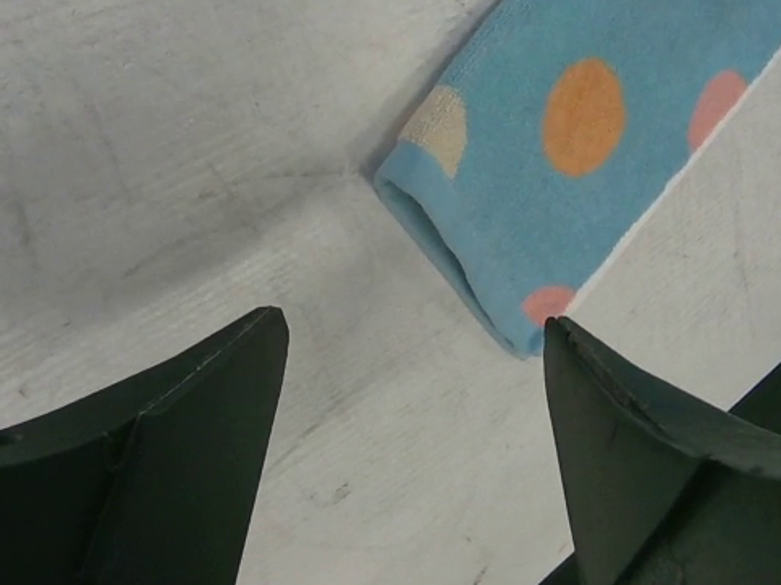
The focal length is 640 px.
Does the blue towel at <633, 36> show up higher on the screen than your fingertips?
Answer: Yes.
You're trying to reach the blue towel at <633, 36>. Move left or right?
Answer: Right.
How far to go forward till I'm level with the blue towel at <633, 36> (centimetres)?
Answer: 15.6 centimetres from the fingertips.
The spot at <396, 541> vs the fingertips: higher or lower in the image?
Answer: The spot at <396, 541> is lower in the image.
